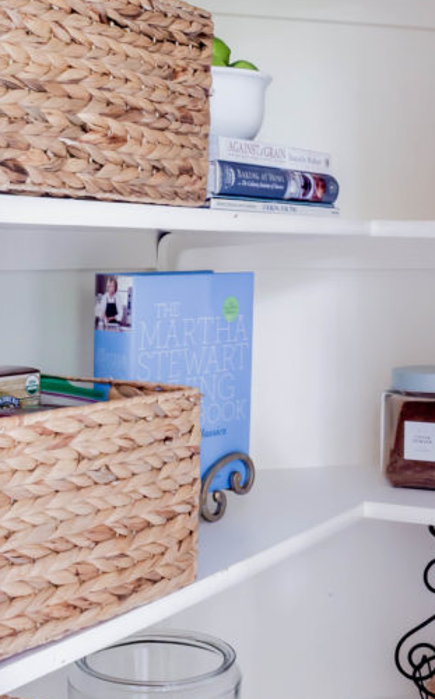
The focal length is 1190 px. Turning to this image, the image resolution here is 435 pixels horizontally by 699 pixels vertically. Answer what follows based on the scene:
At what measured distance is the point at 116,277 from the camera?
4.24ft

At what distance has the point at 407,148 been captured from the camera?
1825mm

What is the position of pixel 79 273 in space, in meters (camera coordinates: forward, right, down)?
(1.47, -0.17, -0.09)

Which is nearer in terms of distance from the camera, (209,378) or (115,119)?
(115,119)

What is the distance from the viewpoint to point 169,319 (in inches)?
53.0

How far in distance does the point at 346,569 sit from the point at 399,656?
0.16 meters

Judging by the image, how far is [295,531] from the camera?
4.55 ft

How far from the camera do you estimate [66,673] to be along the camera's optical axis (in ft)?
4.82

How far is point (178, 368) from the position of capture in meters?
1.37

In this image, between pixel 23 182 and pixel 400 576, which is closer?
pixel 23 182

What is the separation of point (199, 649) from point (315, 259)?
0.62 meters

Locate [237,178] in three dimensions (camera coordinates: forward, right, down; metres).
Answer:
(1.28, 0.02, -0.19)

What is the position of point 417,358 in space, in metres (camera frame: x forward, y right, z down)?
(1.86, 0.31, 0.01)

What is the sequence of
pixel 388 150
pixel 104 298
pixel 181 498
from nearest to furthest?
pixel 181 498 < pixel 104 298 < pixel 388 150

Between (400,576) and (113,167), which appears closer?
(113,167)

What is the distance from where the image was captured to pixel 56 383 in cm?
118

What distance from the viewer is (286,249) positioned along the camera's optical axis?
181 centimetres

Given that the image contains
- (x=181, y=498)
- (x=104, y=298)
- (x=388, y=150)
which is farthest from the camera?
(x=388, y=150)

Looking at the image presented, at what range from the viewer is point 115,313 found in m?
1.29

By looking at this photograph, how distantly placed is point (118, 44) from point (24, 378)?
0.32m

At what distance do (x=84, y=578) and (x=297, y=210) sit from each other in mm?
585

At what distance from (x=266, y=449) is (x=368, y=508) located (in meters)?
0.27

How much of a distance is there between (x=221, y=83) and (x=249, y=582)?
31.7 inches
